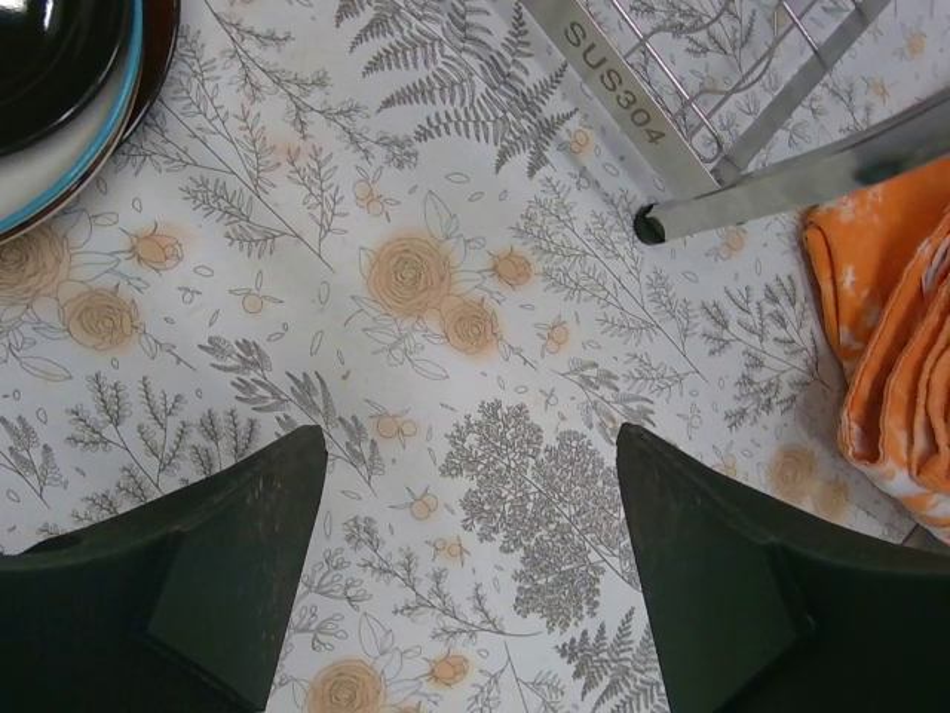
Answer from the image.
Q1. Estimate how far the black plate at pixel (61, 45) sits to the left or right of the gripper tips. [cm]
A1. Left 14.9 cm

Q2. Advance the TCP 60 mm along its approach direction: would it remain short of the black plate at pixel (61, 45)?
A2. Yes

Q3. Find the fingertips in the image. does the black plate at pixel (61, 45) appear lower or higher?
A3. Higher

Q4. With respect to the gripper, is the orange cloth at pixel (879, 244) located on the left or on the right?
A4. Right

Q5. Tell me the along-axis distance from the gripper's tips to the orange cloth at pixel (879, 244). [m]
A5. 0.215 m

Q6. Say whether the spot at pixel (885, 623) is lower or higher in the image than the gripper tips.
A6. Lower

